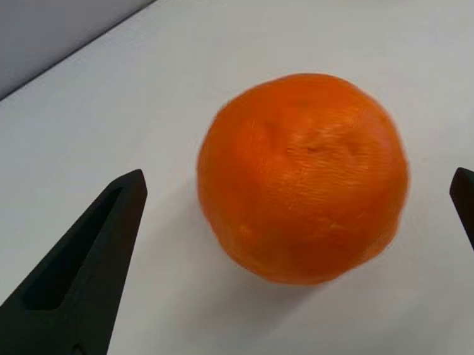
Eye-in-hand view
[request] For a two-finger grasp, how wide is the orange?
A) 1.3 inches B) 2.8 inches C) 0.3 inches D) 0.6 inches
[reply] B
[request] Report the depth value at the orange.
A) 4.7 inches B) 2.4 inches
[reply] A
